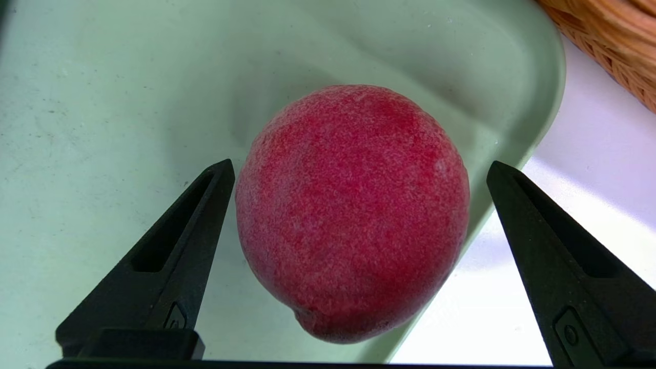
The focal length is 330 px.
- the surface at (x=295, y=56)–the red-pink peach at (x=353, y=210) distance: 2.9 in
- the surface at (x=295, y=56) camera distance: 4.8 in
- farther one between the red-pink peach at (x=353, y=210) and the surface at (x=150, y=332): the red-pink peach at (x=353, y=210)
- camera depth of the surface at (x=529, y=216): 3.6 in
- Euclidean distance the surface at (x=529, y=216) to the surface at (x=451, y=329): 4.0 in
- the surface at (x=175, y=146) distance from viewpoint: 5.0 in
- the surface at (x=451, y=329) depth value: 6.6 in
